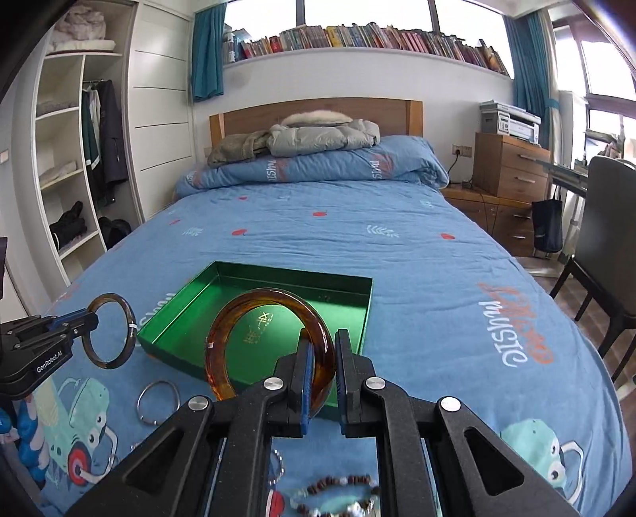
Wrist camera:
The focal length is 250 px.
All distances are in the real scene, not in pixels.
Q1. For the log: distance between the spot at x=227, y=70 and the spot at x=363, y=248?
A1. About 1.90 m.

Q2. hey which is further back, the spot at x=459, y=354 or the spot at x=206, y=138
A2. It's the spot at x=206, y=138.

Q3. I need to know which of the spot at x=155, y=333 and the spot at x=493, y=215 is farther from the camera.
A3. The spot at x=493, y=215 is the farther one.

Q4. Tell which is farther away: the spot at x=363, y=248 or the spot at x=225, y=78.
A4. I'd go with the spot at x=225, y=78.

Q5. In this picture, how far from the camera is the spot at x=227, y=70?
A5. Maybe 1.32 m.

Q6. Find the distance between the spot at x=459, y=354 and the spot at x=155, y=333.
A6. Roughly 0.43 m in a straight line.

